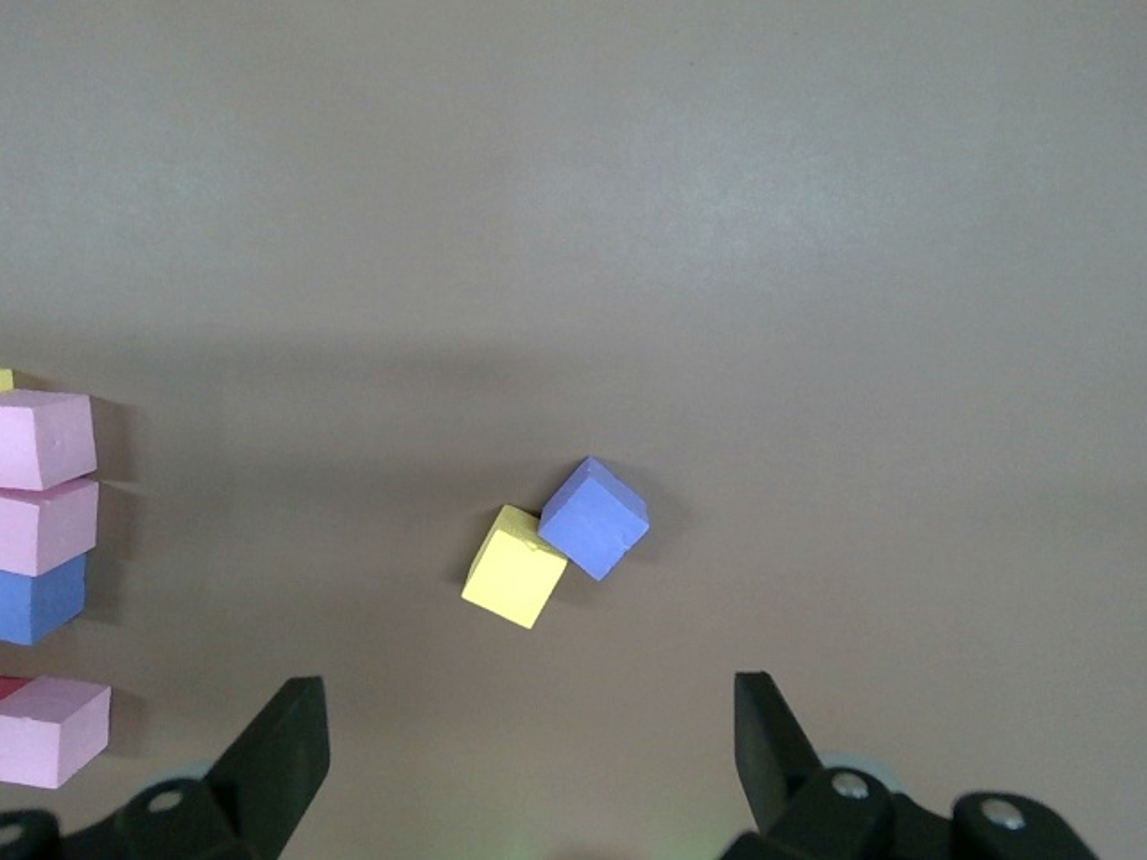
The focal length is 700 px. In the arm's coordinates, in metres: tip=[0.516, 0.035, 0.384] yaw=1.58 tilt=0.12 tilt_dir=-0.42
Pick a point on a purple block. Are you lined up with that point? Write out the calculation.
Purple block: pixel (595, 518)
Spot straight below the gripper: (582, 399)
Error right in the picture ≈ 0.010 m
Error up in the picture ≈ -0.077 m
Picture right, in the arm's axes = (cos(yaw), sin(yaw)) = (cos(1.58), sin(1.58)) = (-0.009, 1.000)
Picture up, in the arm's axes = (-sin(yaw), cos(yaw)) = (-1.000, -0.009)
Move = error right * picture right + error up * picture up = 0.010 * (-0.009, 1.000) + (-0.077) * (-1.000, -0.009) = (0.077, 0.011) m
Target = tip + move = (0.516, 0.035) + (0.077, 0.011) = (0.593, 0.046) m
Distance to move = sqrt(0.077^2 + 0.011^2) = 0.078 m
Lined up (within 0.02 m)? 0.078 >= 0.02, so no
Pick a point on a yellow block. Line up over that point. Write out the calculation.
Yellow block: pixel (515, 572)
Spot straight below the gripper: (582, 399)
Error right in the picture ≈ -0.049 m
Error up in the picture ≈ -0.120 m
Picture right, in the arm's axes = (cos(yaw), sin(yaw)) = (cos(1.58), sin(1.58)) = (-0.009, 1.000)
Picture up, in the arm's axes = (-sin(yaw), cos(yaw)) = (-1.000, -0.009)
Move = error right * picture right + error up * picture up = -0.049 * (-0.009, 1.000) + (-0.120) * (-1.000, -0.009) = (0.120, -0.048) m
Target = tip + move = (0.516, 0.035) + (0.120, -0.048) = (0.636, -0.013) m
Distance to move = sqrt(0.120^2 + (-0.048)^2) = 0.129 m
Lined up before moving (within 0.02 m)? 0.129 >= 0.02, so no
